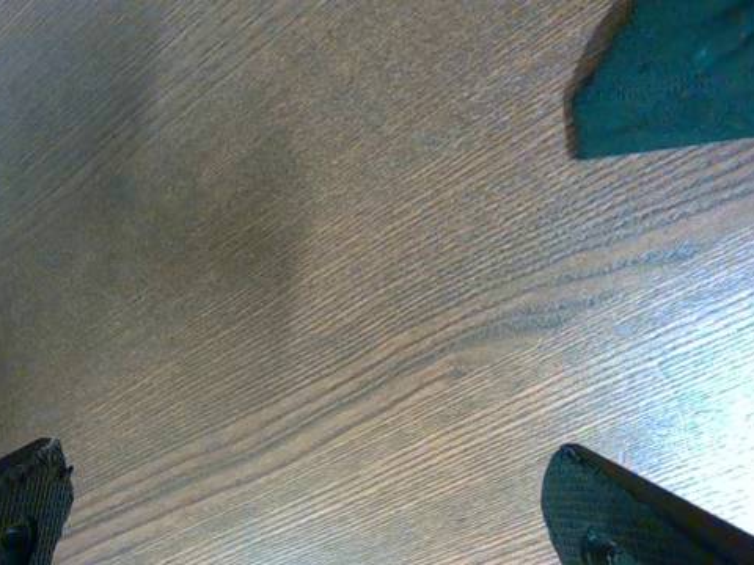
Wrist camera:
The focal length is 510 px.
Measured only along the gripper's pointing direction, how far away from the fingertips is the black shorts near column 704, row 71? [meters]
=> approx. 0.126 m
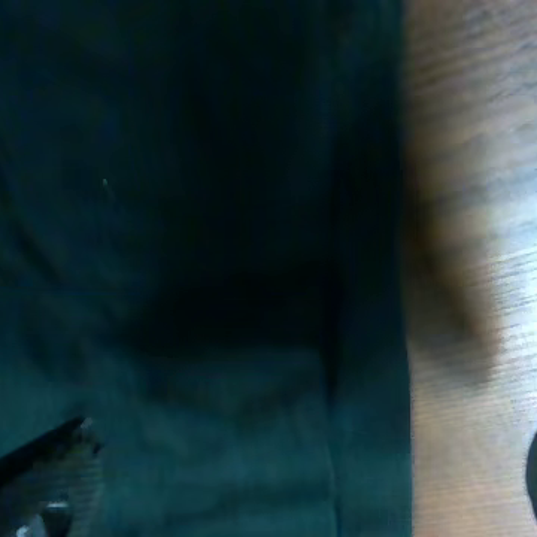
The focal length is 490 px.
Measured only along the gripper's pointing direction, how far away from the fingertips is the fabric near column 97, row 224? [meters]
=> approx. 0.024 m
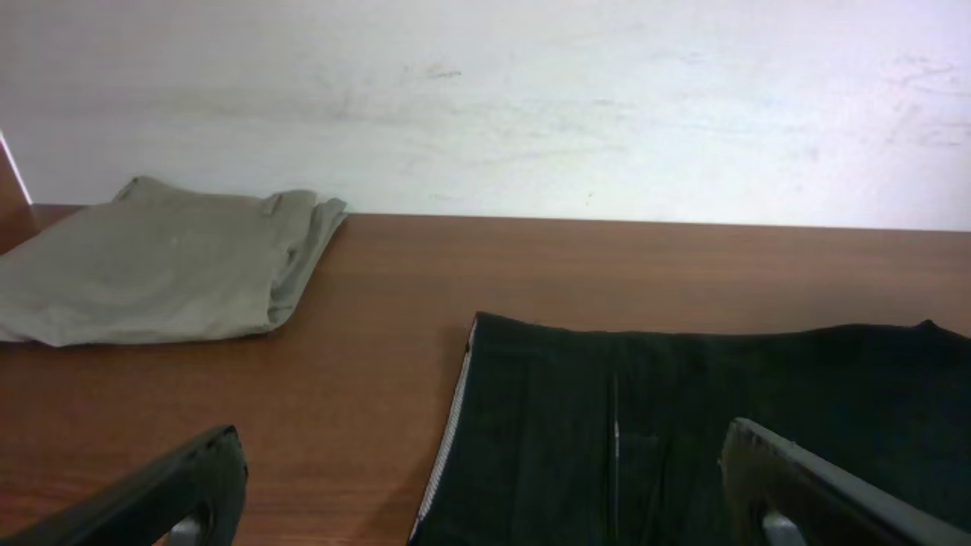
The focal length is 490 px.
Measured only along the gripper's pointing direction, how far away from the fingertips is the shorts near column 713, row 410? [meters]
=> approx. 0.197 m
